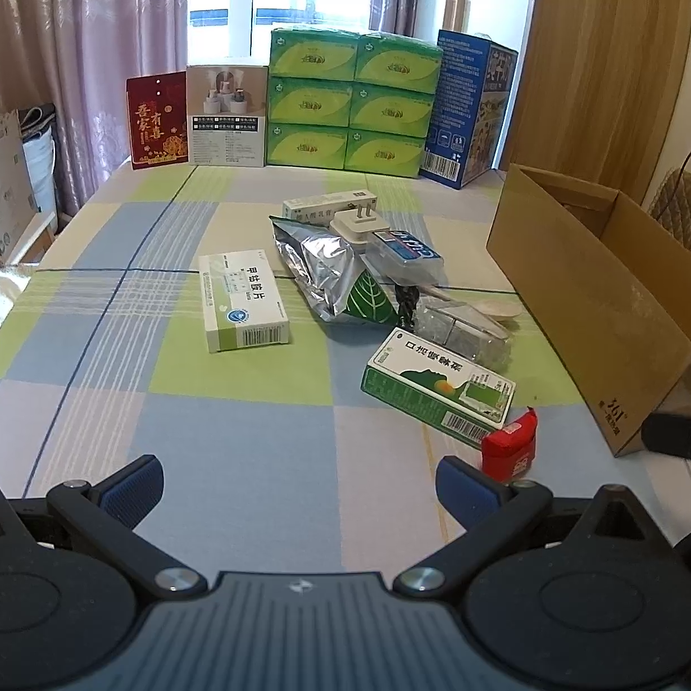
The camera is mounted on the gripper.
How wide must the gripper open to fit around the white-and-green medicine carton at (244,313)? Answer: 6.8 cm.
